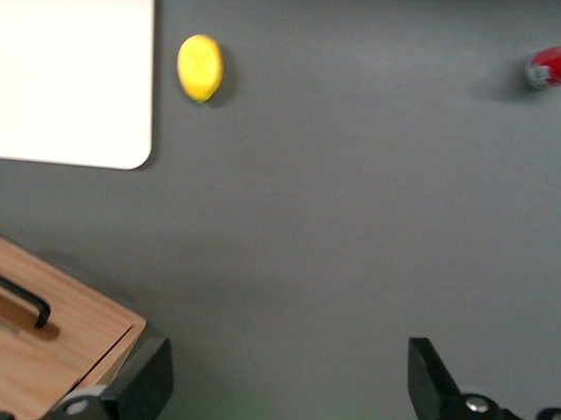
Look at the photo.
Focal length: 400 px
**Between the black handle at (x=42, y=306) and the lemon at (x=200, y=57), which has the larger pixel column number, counting from the image's left edge: the lemon at (x=200, y=57) or the black handle at (x=42, y=306)?**
the lemon

**Would choosing the lemon at (x=200, y=57) be an error if the request was for whichever of the lemon at (x=200, y=57) and the black handle at (x=42, y=306) is further left in the image?**
yes

**Scanning the photo from top to bottom, which of the black handle at (x=42, y=306) or the lemon at (x=200, y=57) would you reach first?**
the lemon

